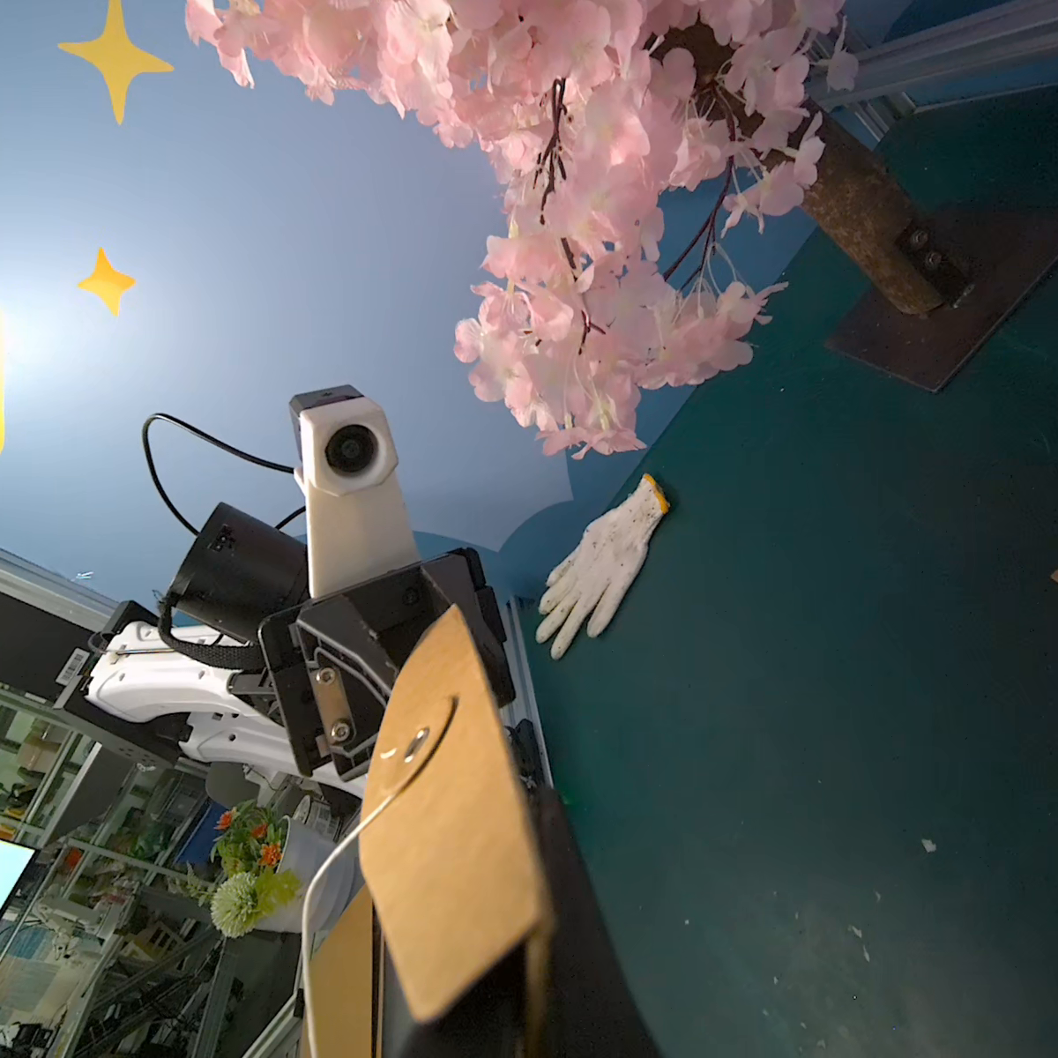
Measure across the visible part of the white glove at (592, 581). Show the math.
Physical size: about 22.9 cm
Edge pixels: (543, 642), (663, 495)
Apparent size = sqrt((663 - 543)^2 + (642 - 495)^2) = 190 px
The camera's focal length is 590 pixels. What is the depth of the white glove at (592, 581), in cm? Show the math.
Depth = focal length * physical size / apparent size = 590 * 22.9 / 190 = 71.1 cm
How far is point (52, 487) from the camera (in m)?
0.744
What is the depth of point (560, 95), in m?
0.328
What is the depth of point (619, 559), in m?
0.687
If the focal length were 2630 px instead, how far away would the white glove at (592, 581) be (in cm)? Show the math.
Depth = focal length * physical size / apparent size = 2630 * 22.9 / 190 = 317.0 cm
